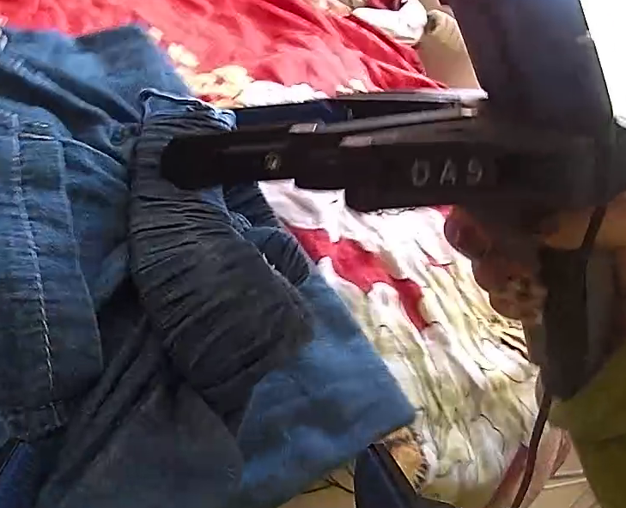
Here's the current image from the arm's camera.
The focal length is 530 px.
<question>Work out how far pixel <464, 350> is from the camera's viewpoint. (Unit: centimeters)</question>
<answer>That's 27.7 cm.</answer>
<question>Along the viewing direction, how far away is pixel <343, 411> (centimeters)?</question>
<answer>Maybe 17.7 cm.</answer>
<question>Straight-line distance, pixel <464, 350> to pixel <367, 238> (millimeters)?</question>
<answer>That's roughly 80 mm.</answer>
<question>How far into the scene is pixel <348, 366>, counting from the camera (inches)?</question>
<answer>Depth: 7.5 in.</answer>
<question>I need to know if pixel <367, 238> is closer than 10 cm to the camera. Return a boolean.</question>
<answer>False</answer>
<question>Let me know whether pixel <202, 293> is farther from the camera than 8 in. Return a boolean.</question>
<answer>False</answer>
